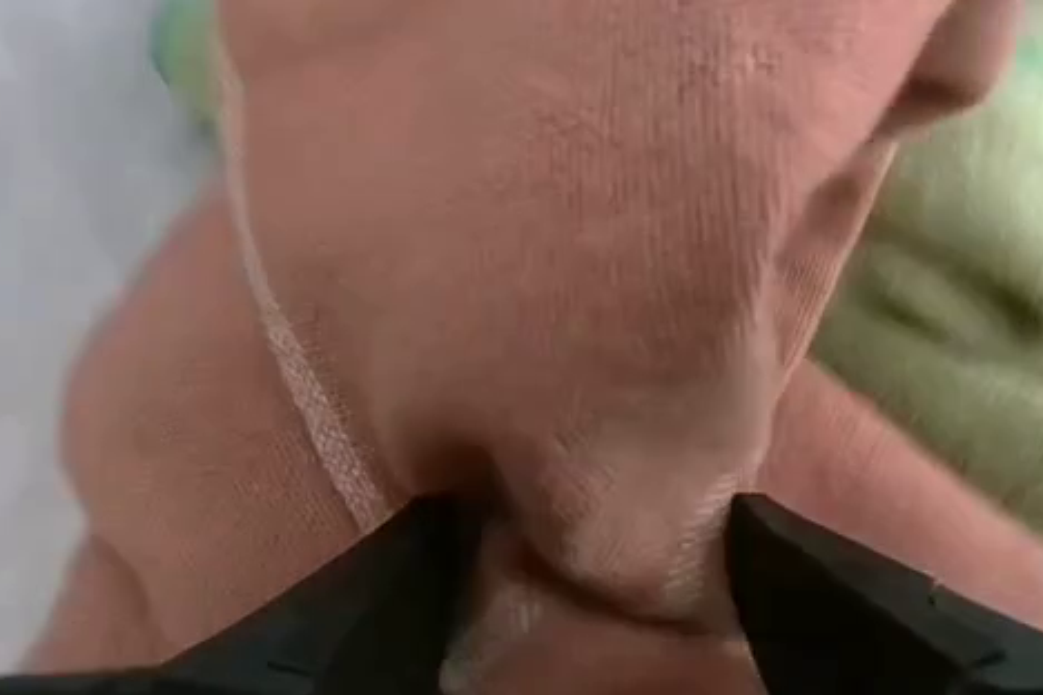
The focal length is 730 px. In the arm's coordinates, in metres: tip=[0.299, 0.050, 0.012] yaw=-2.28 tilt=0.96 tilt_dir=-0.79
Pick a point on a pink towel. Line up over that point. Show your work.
Pink towel: at (573, 535)
Going straight down, the gripper lands at: (597, 529)
Gap right in the picture ~ -0.005 m
Gap up in the picture ~ -0.005 m
Picture right, in the arm's axes = (cos(yaw), sin(yaw)) = (cos(-2.28), sin(-2.28)) = (-0.651, -0.759)
Picture up, in the arm's axes = (-sin(yaw), cos(yaw)) = (0.759, -0.651)
Move = gap right * picture right + gap up * picture up = -0.005 * (-0.651, -0.759) + (-0.005) * (0.759, -0.651) = (-0.001, 0.007) m
New position = tip + move = (0.299, 0.050) + (-0.001, 0.007) = (0.298, 0.057) m
Length of the move = sqrt((-0.001)**2 + 0.007**2) = 0.007 m
Lined up already (within 0.02 m)? 0.007 < 0.02, so yes
